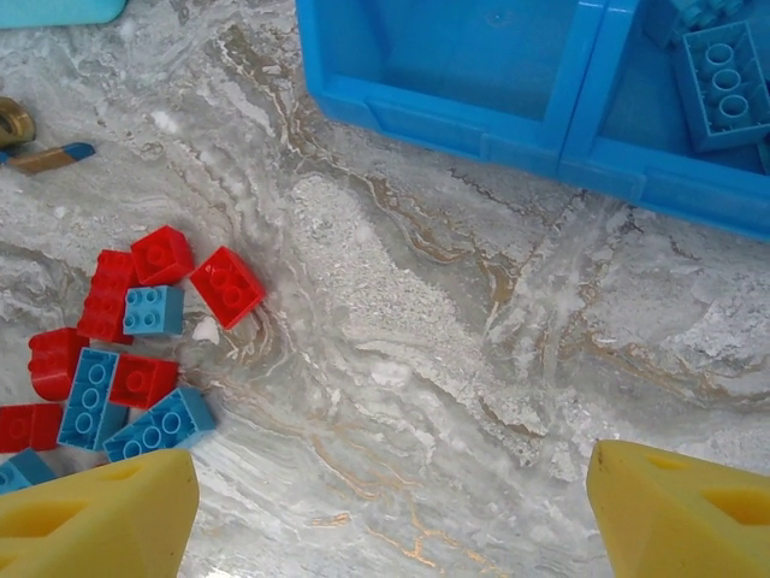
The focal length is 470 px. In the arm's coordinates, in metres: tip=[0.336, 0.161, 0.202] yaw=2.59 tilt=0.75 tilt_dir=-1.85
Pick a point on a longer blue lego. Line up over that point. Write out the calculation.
Longer blue lego: at (177, 420)
Spot straight below the gripper: (471, 437)
Gap right in the image ≈ -0.182 m
Gap up in the image ≈ 0.011 m
Image right, in the arm's axes = (cos(yaw), sin(yaw)) = (cos(2.59), sin(2.59)) = (-0.852, 0.524)
Image up, in the arm's axes = (-sin(yaw), cos(yaw)) = (-0.524, -0.852)
Move = gap right × image right + gap up × image up = -0.182 × (-0.852, 0.524) + 0.011 × (-0.524, -0.852) = (0.149, -0.105) m
Target = tip + move = (0.336, 0.161) + (0.149, -0.105) = (0.485, 0.056) m
Distance to move = √(0.149² + (-0.105)²) = 0.182 m
Already lined up (within 0.02 m)? 0.182 ≥ 0.02, so no
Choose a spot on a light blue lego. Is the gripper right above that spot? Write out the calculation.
Light blue lego: at (153, 307)
Spot straight below the gripper: (471, 437)
Gap right in the image ≈ -0.204 m
Gap up in the image ≈ 0.086 m
Image right, in the arm's axes = (cos(yaw), sin(yaw)) = (cos(2.59), sin(2.59)) = (-0.852, 0.524)
Image up, in the arm's axes = (-sin(yaw), cos(yaw)) = (-0.524, -0.852)
Move = gap right × image right + gap up × image up = -0.204 × (-0.852, 0.524) + 0.086 × (-0.524, -0.852) = (0.129, -0.180) m
Target = tip + move = (0.336, 0.161) + (0.129, -0.180) = (0.465, -0.019) m
Distance to move = √(0.129² + (-0.180)²) = 0.221 m
Lined up (within 0.02 m)? 0.221 ≥ 0.02, so no
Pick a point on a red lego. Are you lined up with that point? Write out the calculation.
Red lego: at (225, 283)
Spot straight below the gripper: (471, 437)
Gap right in the image ≈ -0.148 m
Gap up in the image ≈ 0.097 m
Image right, in the arm's axes = (cos(yaw), sin(yaw)) = (cos(2.59), sin(2.59)) = (-0.852, 0.524)
Image up, in the arm's axes = (-sin(yaw), cos(yaw)) = (-0.524, -0.852)
Move = gap right × image right + gap up × image up = -0.148 × (-0.852, 0.524) + 0.097 × (-0.524, -0.852) = (0.075, -0.160) m
Target = tip + move = (0.336, 0.161) + (0.075, -0.160) = (0.411, 0.001) m
Distance to move = √(0.075² + (-0.160)²) = 0.177 m
Lined up (within 0.02 m)? 0.177 ≥ 0.02, so no
